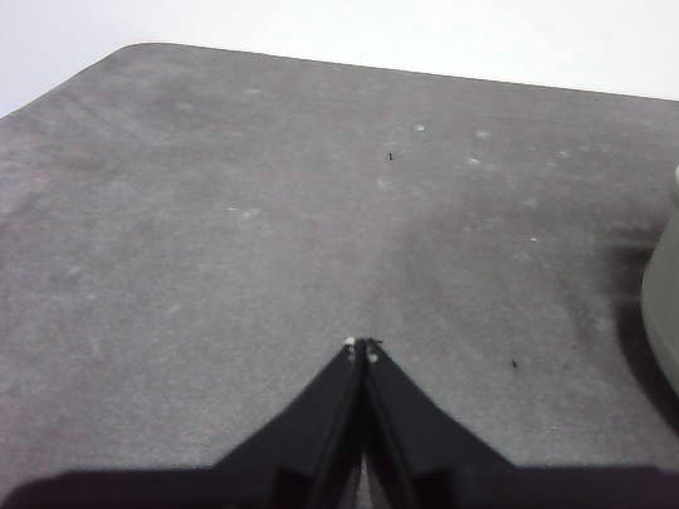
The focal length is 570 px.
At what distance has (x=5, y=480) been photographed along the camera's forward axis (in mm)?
231

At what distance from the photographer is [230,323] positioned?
1.030 feet

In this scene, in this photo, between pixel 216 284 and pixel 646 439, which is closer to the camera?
pixel 646 439

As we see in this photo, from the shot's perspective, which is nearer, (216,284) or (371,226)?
(216,284)

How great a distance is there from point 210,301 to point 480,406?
0.158 m

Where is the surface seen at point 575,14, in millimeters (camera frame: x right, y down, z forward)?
(287, -293, 684)

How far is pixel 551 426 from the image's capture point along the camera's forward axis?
0.271 metres

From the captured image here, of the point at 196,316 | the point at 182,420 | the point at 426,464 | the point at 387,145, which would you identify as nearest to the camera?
the point at 426,464

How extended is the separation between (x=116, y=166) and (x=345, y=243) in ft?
0.652

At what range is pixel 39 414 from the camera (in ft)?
0.845

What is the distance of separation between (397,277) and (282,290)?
0.074 meters

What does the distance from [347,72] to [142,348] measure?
0.514m

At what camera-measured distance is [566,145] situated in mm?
567

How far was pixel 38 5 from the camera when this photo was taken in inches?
28.68

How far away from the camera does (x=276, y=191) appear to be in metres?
0.440

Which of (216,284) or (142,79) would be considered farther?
(142,79)

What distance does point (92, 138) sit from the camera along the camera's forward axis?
49.2 cm

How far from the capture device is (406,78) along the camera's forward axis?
2.322 ft

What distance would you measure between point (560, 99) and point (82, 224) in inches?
21.95

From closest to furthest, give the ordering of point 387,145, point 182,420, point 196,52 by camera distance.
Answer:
point 182,420, point 387,145, point 196,52

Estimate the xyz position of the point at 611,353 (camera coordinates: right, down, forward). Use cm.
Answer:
(15.2, 5.5, 31.5)

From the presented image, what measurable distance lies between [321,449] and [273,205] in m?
0.348

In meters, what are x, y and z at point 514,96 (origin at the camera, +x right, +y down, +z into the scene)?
(0.213, -0.193, 0.684)
